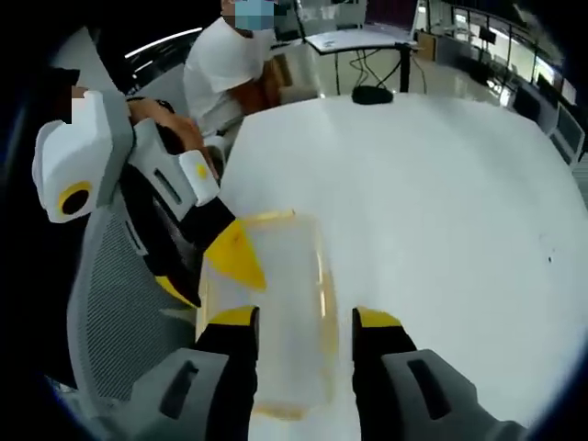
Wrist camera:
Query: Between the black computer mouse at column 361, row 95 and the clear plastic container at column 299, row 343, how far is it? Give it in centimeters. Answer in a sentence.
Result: In the real scene, the clear plastic container at column 299, row 343 and the black computer mouse at column 361, row 95 are separated by 48.3 cm, point to point.
